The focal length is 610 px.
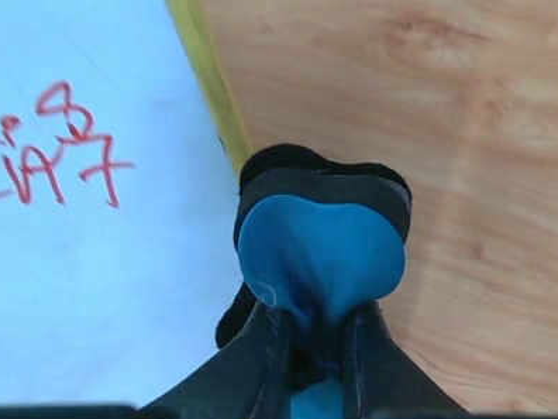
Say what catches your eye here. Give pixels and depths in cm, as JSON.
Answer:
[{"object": "blue eraser", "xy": [323, 247], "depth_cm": 11.5}]

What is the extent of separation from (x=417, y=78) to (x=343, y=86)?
0.134 ft

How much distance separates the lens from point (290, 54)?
0.336 meters

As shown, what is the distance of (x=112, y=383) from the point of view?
0.250 m

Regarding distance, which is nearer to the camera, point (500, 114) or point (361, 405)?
point (361, 405)

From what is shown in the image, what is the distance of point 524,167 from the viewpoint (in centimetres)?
30.9

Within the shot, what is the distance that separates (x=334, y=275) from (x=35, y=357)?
0.166m

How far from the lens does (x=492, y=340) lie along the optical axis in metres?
0.299

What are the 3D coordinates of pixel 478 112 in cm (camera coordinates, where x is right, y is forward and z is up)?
(10.8, 31.7, 5.3)

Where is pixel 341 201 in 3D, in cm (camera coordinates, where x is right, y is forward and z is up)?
(1.2, 11.3, 0.2)

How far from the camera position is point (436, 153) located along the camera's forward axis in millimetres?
318

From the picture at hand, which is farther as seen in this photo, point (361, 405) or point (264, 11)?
point (264, 11)

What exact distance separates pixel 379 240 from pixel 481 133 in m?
0.226

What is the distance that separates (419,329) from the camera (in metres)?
0.306

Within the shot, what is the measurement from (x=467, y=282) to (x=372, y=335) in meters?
0.212

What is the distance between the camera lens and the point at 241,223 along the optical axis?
0.391 feet

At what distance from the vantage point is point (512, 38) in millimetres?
320

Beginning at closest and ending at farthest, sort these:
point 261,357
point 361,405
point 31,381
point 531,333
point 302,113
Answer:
point 361,405, point 261,357, point 31,381, point 531,333, point 302,113
